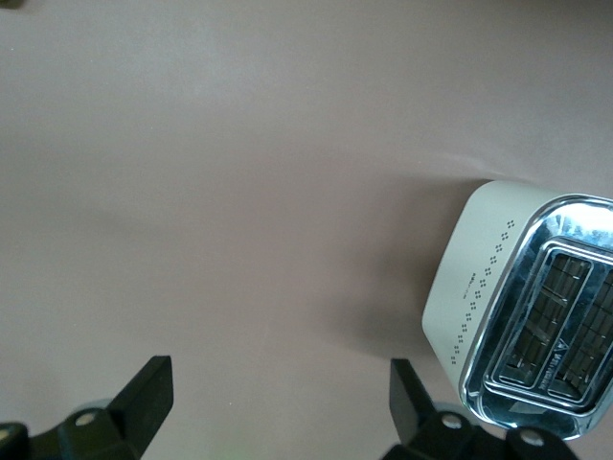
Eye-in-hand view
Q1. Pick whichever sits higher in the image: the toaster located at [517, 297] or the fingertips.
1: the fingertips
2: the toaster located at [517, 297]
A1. 2

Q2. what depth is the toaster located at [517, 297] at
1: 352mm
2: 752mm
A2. 1

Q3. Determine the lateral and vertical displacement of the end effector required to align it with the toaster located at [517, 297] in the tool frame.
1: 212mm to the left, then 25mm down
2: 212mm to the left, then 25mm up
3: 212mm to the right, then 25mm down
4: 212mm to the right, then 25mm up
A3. 3

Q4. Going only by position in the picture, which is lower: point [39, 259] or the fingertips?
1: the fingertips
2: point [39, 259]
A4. 1

